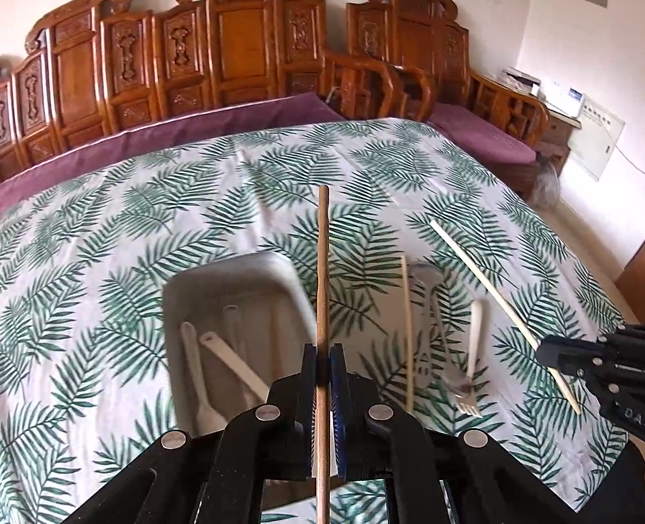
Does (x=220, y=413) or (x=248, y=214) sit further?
(x=248, y=214)

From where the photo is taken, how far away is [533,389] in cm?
24.4

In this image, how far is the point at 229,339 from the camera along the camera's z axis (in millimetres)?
267

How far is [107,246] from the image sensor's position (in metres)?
0.345

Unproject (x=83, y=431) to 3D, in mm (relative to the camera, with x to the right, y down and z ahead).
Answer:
(-223, 153, 182)

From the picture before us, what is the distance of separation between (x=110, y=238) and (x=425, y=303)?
42.2 cm

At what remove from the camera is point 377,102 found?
0.825 metres

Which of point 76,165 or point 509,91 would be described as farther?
point 509,91

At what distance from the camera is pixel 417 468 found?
5.4 centimetres

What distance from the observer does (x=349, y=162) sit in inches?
20.43

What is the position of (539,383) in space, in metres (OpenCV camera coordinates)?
(0.237, 0.128, 0.248)

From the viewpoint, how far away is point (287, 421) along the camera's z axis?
0.251 ft

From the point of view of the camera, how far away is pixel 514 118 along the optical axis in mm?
1096

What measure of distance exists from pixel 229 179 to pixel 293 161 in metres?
0.118

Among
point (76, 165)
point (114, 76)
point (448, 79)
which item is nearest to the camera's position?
point (76, 165)

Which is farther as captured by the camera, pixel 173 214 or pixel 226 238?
pixel 173 214

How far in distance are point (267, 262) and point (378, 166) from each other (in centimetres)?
33.2

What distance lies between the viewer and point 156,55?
0.845 m

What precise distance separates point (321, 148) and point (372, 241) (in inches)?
10.50

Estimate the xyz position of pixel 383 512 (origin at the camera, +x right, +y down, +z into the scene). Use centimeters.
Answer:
(4.7, 19.1, 17.1)

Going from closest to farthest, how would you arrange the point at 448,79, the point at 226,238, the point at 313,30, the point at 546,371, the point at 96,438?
the point at 96,438
the point at 546,371
the point at 226,238
the point at 313,30
the point at 448,79

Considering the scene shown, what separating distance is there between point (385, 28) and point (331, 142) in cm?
99.3

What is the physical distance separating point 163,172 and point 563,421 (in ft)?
2.255
